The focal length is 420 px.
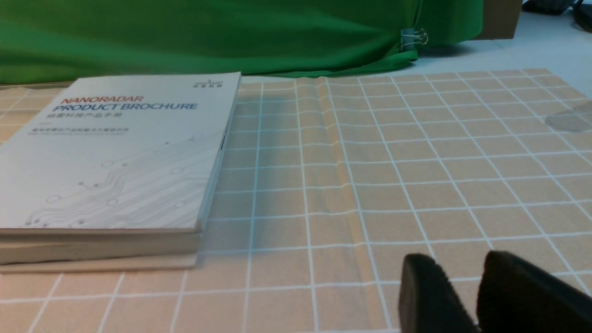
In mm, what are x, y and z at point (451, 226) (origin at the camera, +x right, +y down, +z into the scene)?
(101, 36, 291)

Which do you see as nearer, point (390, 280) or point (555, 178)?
point (390, 280)

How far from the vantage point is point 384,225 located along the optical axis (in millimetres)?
296

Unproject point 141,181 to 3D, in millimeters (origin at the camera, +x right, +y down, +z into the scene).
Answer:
(-113, 5, 291)

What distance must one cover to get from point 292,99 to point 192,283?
0.27 metres

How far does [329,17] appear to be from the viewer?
1.645 ft

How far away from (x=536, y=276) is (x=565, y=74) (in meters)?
0.47

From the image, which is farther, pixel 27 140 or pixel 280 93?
pixel 280 93

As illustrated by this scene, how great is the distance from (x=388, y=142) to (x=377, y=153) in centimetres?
2.1

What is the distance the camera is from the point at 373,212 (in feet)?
1.01

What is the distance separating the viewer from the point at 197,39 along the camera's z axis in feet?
1.67

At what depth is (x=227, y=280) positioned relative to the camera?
0.26 m

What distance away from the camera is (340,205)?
12.34 inches

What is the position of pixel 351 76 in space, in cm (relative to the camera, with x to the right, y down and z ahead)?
(5.8, -12.0, 51.6)

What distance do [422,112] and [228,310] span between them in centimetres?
28.8

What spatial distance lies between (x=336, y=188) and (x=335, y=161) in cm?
3.9

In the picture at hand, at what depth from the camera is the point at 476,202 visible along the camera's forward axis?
31.0 cm

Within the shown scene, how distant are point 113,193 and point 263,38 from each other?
301 millimetres

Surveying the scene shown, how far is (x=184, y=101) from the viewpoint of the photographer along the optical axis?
0.39m

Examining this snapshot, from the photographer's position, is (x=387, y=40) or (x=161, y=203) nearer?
(x=161, y=203)

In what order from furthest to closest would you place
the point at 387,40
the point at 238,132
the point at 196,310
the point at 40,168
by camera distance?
the point at 387,40 > the point at 238,132 > the point at 40,168 > the point at 196,310

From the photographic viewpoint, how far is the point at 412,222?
296mm

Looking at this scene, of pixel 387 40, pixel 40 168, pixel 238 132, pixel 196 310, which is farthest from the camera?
pixel 387 40
